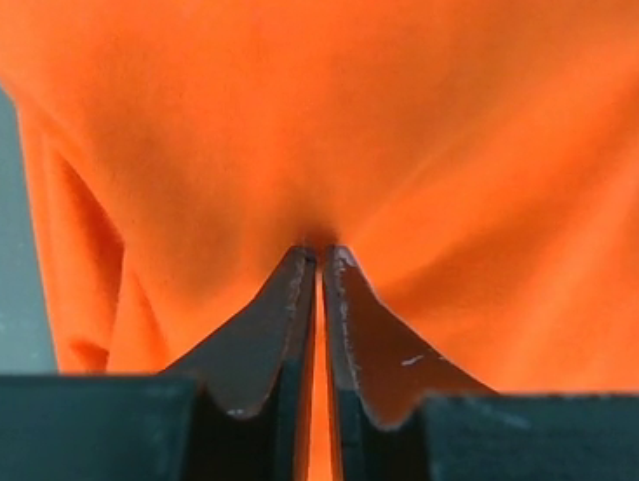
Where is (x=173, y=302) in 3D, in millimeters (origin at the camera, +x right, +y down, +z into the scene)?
(-32, 13, 148)

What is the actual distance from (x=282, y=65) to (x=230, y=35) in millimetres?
12

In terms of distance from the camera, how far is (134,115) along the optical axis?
0.13 m

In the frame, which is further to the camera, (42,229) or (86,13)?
(42,229)

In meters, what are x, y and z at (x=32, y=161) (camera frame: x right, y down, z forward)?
(-0.075, -0.021, 0.176)

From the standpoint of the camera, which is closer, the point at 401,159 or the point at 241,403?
the point at 241,403

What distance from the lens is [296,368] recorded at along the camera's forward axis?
9.7cm

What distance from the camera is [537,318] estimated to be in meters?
0.17

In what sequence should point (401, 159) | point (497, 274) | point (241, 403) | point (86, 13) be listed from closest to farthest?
1. point (241, 403)
2. point (86, 13)
3. point (401, 159)
4. point (497, 274)

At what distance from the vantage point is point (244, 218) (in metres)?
0.14

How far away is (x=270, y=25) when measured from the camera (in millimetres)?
129

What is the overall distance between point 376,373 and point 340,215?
69 mm

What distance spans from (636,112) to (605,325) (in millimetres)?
57

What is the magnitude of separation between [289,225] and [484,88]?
5.1 cm

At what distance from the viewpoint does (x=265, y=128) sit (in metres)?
0.14

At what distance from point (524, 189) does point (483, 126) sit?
1.01 inches

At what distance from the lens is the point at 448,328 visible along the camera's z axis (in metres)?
0.17

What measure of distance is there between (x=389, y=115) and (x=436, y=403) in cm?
10.9

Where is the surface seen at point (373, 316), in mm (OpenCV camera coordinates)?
(8, 11, 104)

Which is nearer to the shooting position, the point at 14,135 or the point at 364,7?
the point at 364,7

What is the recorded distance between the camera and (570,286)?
17.6 cm

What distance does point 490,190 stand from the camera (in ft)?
0.53

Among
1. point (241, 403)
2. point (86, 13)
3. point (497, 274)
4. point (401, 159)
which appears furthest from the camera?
point (497, 274)
